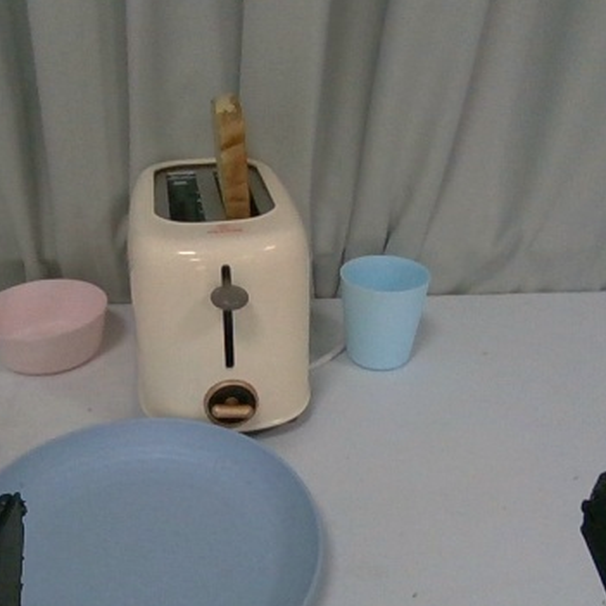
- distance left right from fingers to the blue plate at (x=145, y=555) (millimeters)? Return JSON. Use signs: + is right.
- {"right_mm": -56}
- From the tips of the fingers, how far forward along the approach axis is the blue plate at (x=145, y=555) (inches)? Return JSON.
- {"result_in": 9.0}
